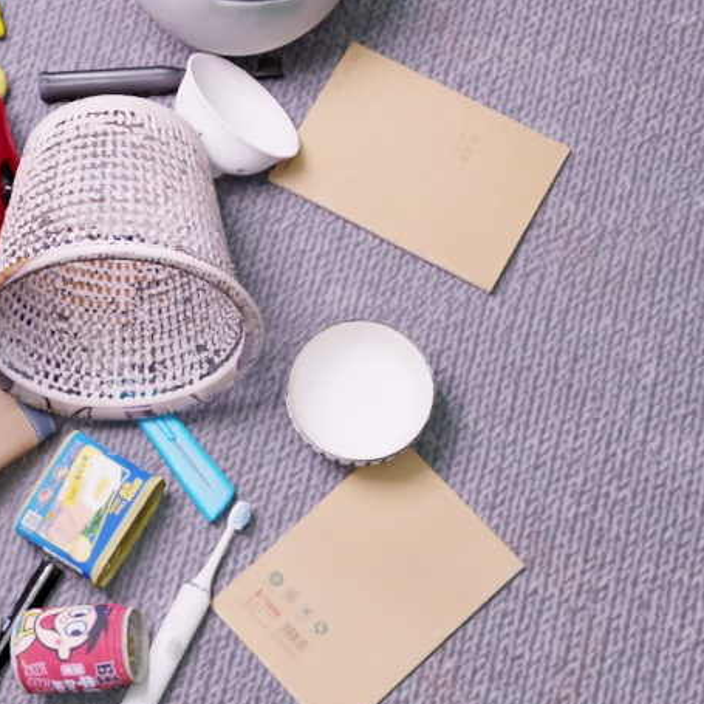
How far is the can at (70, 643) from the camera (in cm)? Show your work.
Opposite edges: (11, 655), (148, 642)
Physical span parallel to the image plane ≈ 10.6 cm
Span in the image = √((148 - 11)² + (655 - 642)²) = 138 px
Focal length ≈ 1420 px
Depth = focal length × physical span / span in the image = 1420 × 10.6 / 138 = 109.1 cm
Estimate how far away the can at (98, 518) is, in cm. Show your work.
Opposite edges: (120, 455), (56, 562)
Physical span parallel to the image plane ≈ 9.9 cm
Span in the image = √((120 - 56)² + (562 - 455)²) = 125 px
Depth = focal length × physical span / span in the image = 1420 × 9.9 / 125 = 112.5 cm
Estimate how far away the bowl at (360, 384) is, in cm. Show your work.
Opposite edges: (284, 395), (435, 395)
Physical span parallel to the image plane ≈ 12.1 cm
Span in the image = 435 - 284 = 151 px
Depth = focal length × physical span / span in the image = 1420 × 12.1 / 151 = 113.8 cm
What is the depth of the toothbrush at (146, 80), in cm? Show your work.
Opposite edges: (38, 88), (284, 71)
Physical span parallel to the image plane ≈ 21.5 cm
Span in the image = √((284 - 38)² + (88 - 71)²) = 247 px
Depth = focal length × physical span / span in the image = 1420 × 21.5 / 247 = 123.6 cm
